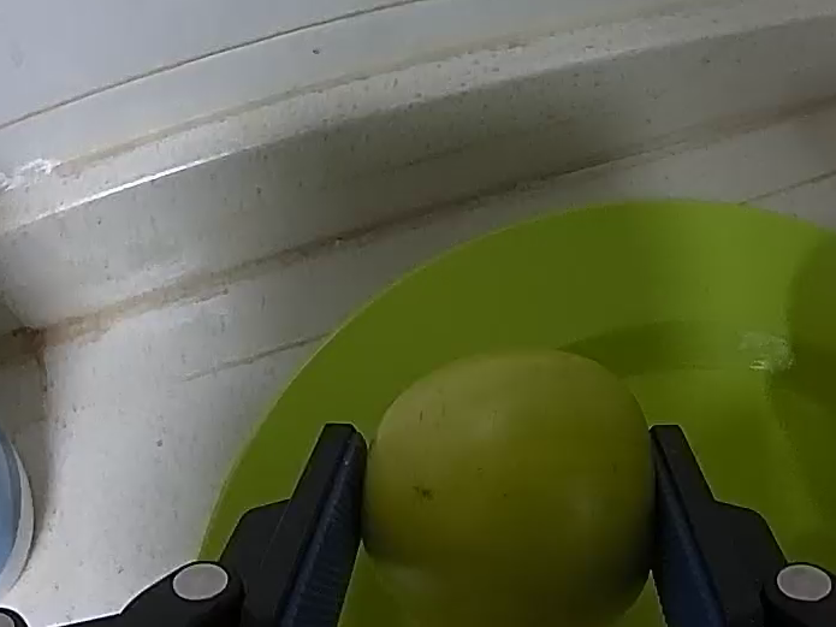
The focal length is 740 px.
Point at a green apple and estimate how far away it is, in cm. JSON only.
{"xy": [510, 486], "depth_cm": 9.4}
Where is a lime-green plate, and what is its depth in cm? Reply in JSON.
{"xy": [273, 451], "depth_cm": 15.0}
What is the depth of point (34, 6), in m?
0.132
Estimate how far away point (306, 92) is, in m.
0.178
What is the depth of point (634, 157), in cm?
23.2
